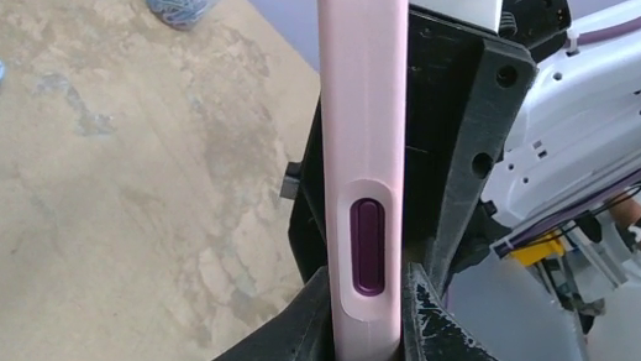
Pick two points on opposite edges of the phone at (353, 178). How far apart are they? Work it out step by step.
Real size ≈ 1.2 cm
Endpoints: (325, 178), (403, 180)
Size in pixels = √((403 - 325)² + (180 - 178)²) = 78 px
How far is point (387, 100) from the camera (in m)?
0.074
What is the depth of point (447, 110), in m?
0.202
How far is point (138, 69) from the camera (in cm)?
44.2
